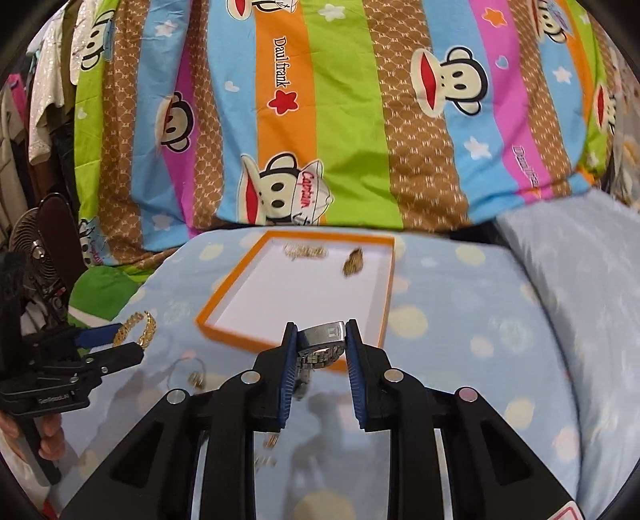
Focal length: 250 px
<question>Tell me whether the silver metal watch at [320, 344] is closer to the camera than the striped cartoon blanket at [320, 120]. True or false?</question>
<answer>true</answer>
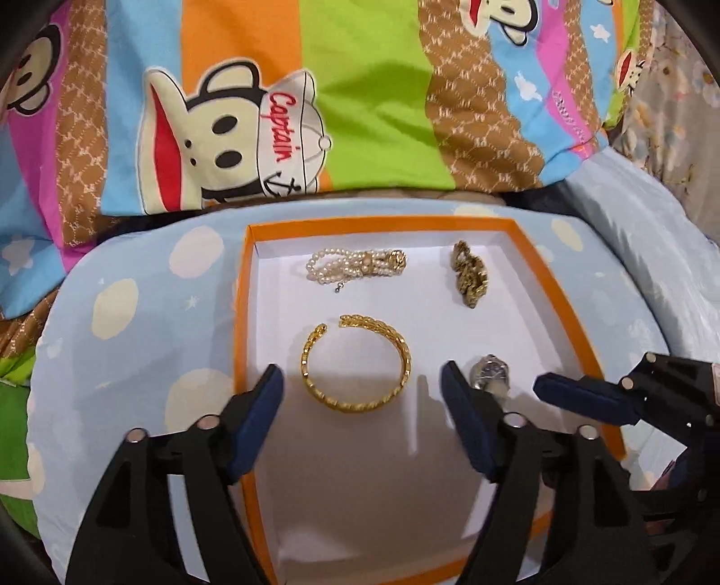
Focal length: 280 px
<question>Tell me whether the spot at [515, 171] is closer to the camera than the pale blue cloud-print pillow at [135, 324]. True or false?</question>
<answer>false</answer>
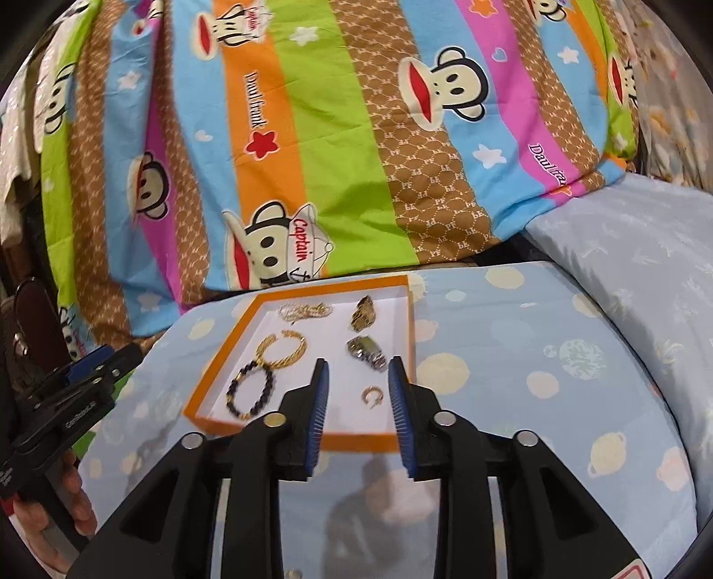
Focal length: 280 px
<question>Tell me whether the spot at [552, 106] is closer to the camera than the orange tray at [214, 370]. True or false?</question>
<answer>false</answer>
